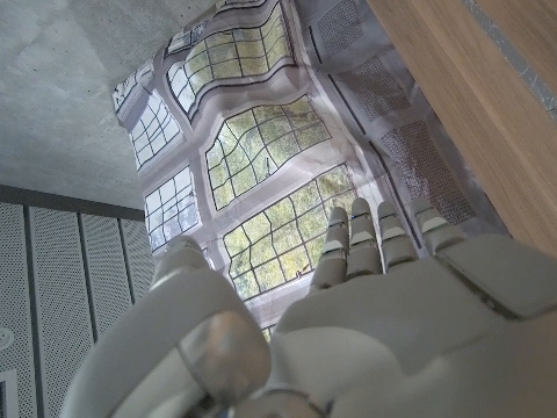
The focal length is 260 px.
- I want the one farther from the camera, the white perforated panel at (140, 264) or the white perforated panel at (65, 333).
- The white perforated panel at (140, 264) sits farther back.
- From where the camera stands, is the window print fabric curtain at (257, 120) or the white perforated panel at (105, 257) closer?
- The window print fabric curtain, it seems.
